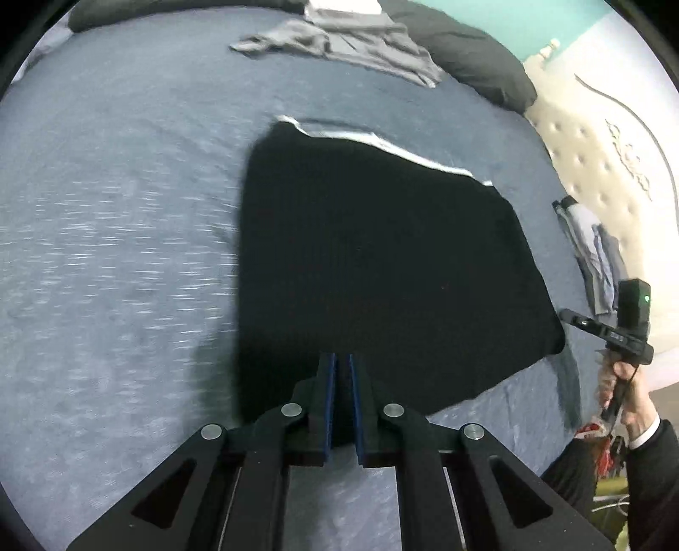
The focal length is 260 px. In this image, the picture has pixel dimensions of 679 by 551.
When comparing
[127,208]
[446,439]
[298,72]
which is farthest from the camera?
[298,72]

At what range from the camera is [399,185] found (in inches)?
10.88

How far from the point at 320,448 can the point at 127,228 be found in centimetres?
20.5

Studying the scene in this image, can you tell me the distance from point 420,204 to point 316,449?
10.70 inches

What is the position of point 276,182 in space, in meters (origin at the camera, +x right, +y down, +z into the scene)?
(-0.057, -0.095, 0.214)

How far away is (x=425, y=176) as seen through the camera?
0.992 feet

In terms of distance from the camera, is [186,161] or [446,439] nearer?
[446,439]

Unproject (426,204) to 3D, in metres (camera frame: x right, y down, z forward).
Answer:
(0.098, -0.097, 0.279)

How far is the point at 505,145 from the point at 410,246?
2.196ft

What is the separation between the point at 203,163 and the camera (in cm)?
19.5

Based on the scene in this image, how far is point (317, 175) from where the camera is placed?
23.6 centimetres

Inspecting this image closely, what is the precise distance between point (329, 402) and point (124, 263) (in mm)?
177

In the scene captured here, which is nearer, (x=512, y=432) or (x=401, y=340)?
(x=401, y=340)

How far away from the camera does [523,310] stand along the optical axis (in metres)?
0.305

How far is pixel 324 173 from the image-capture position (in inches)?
9.45

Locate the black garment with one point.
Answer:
[382,263]

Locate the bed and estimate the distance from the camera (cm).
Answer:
[127,211], 15.3 cm

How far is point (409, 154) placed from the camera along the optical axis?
30.6cm

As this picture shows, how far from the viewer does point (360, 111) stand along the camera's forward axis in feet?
1.060
